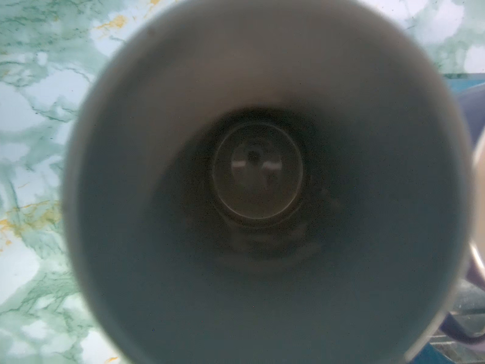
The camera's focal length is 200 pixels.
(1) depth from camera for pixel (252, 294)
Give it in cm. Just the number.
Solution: 7.3
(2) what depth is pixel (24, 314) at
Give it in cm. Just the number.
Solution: 17.3
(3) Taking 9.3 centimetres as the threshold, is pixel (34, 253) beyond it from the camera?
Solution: Yes.
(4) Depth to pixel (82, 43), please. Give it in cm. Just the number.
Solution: 14.5
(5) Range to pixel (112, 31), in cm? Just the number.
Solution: 14.4
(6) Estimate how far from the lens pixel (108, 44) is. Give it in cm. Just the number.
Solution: 14.5
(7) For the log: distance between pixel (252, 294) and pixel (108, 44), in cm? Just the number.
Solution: 17.6
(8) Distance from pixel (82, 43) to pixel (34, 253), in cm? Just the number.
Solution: 14.8
